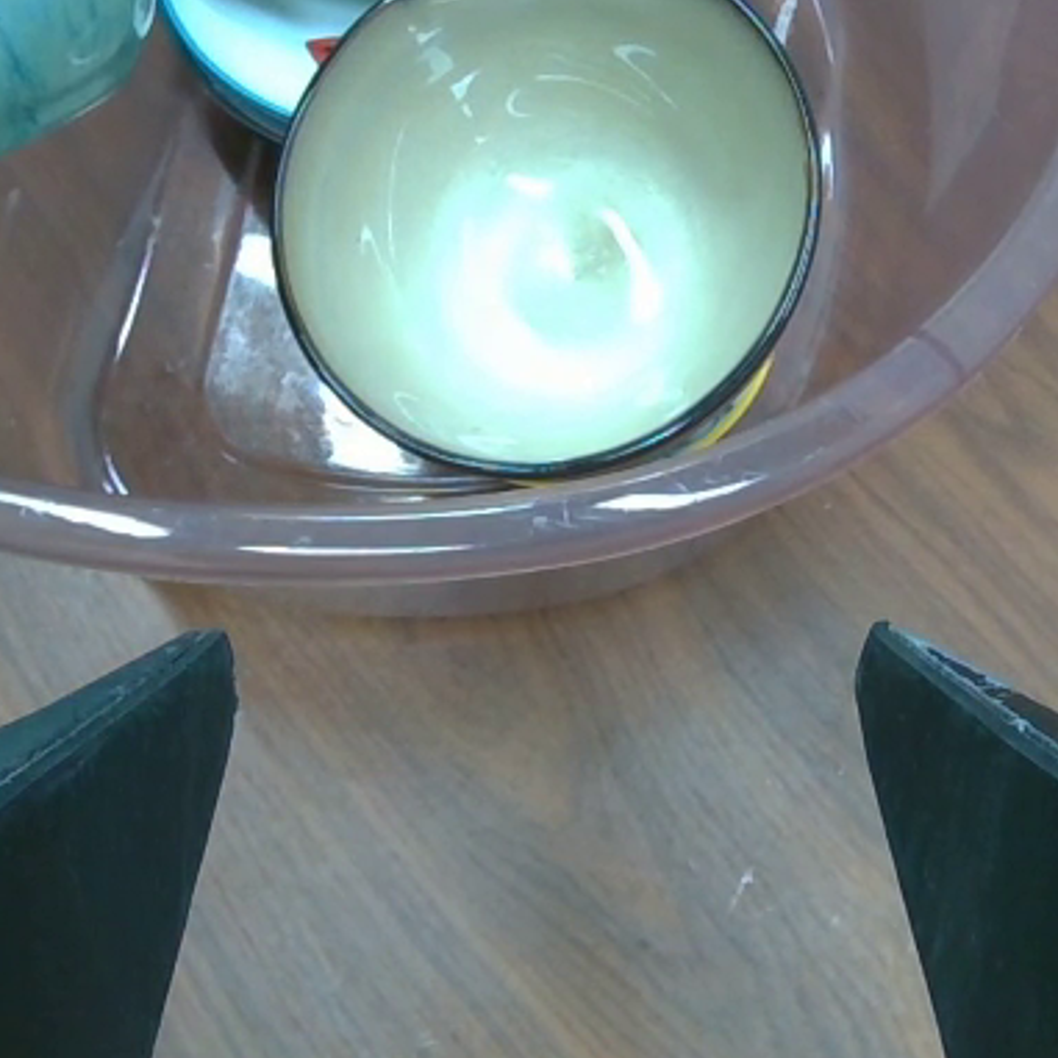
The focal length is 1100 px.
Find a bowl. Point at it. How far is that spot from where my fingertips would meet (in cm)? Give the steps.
Where the fingertips would meet: at (542, 654), depth ≈ 14.9 cm
Bowl: at (545, 215), depth ≈ 30.6 cm
Forward = object depth − fingertip depth = 30.6 − 14.9 = 15.7 cm
Right of the fingertips ≈ -0.1 cm
Down from the fingertips ≈ -10.4 cm
Straight-line distance = √(forward² + right² + down²) = √(15.7² + (-0.1)² + (-10.4)²) = 18.8 cm
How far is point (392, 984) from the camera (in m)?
0.323
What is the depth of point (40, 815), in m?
0.094
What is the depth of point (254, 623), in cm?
35.8
